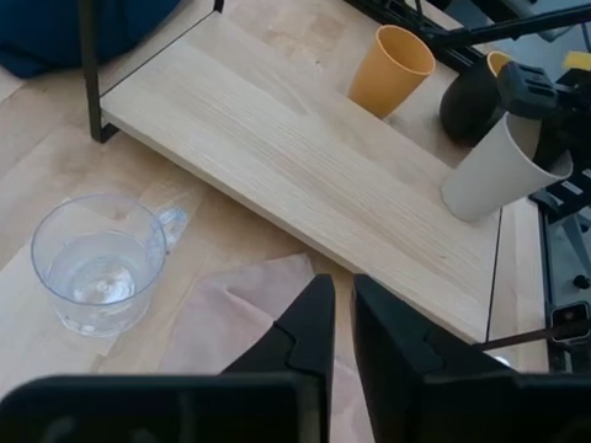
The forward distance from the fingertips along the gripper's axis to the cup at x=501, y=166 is 25.9 centimeters.
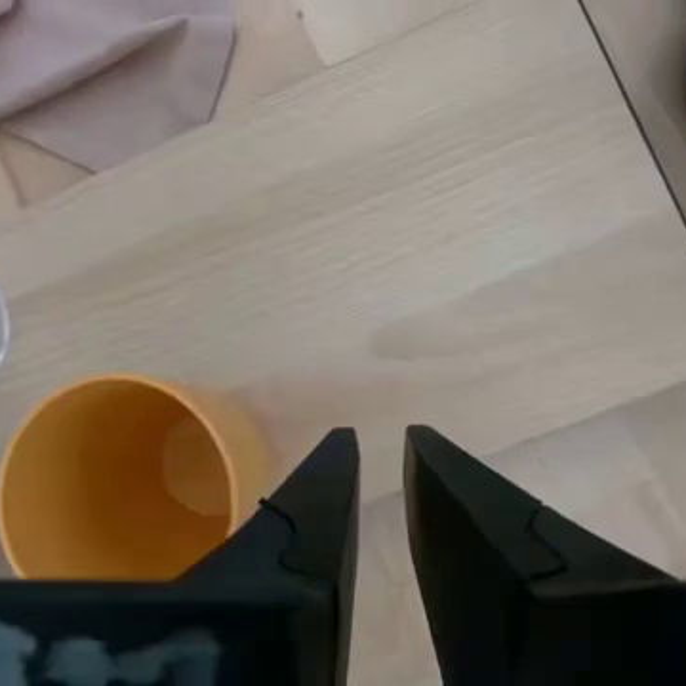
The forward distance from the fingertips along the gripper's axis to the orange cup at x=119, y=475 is 12.5 centimeters.
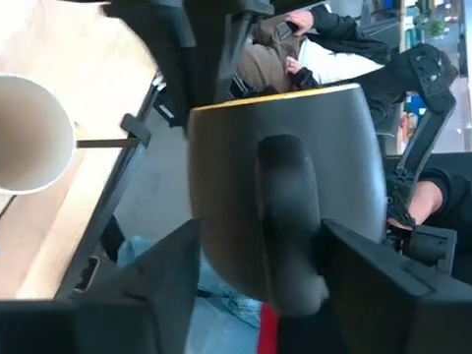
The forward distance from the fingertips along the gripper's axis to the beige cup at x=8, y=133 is 18.1 centimeters.
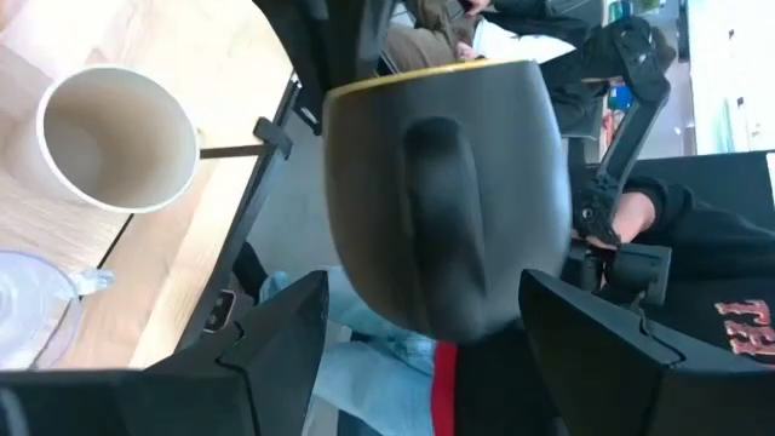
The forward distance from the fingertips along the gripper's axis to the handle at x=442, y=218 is 2.3 centimeters.
